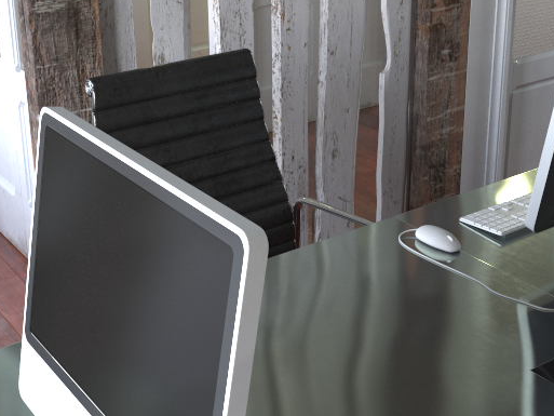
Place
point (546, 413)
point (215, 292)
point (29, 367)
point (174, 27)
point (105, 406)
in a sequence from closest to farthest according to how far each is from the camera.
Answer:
point (215, 292) < point (105, 406) < point (29, 367) < point (546, 413) < point (174, 27)

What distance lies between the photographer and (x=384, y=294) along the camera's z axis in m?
1.75

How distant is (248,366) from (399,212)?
232cm

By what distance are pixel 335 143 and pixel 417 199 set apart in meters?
0.42

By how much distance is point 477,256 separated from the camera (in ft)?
6.18

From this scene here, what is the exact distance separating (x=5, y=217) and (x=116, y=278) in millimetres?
2639

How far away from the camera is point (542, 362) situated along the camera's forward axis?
155 centimetres

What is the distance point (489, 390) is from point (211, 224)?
28.8 inches

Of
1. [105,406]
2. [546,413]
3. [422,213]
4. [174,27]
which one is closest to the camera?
[105,406]

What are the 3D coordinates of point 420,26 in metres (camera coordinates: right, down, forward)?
(0.45, -0.57, 2.96)

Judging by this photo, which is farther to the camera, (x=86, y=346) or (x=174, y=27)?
(x=174, y=27)

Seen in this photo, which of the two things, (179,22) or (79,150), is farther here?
(179,22)

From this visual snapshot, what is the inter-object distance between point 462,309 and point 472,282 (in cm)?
10

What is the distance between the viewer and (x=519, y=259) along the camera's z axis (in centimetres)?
187

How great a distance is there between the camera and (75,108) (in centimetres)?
231

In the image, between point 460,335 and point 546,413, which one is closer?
point 546,413

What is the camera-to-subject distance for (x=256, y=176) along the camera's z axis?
89.0 inches

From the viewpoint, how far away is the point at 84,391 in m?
1.17

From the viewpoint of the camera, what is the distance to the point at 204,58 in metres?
2.15

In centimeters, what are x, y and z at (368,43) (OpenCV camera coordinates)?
(48, -85, 493)

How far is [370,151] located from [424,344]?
2.91 meters

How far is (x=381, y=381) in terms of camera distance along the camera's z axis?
150cm

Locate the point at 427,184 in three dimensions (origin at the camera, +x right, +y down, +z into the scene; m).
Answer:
(0.49, -0.08, 3.16)
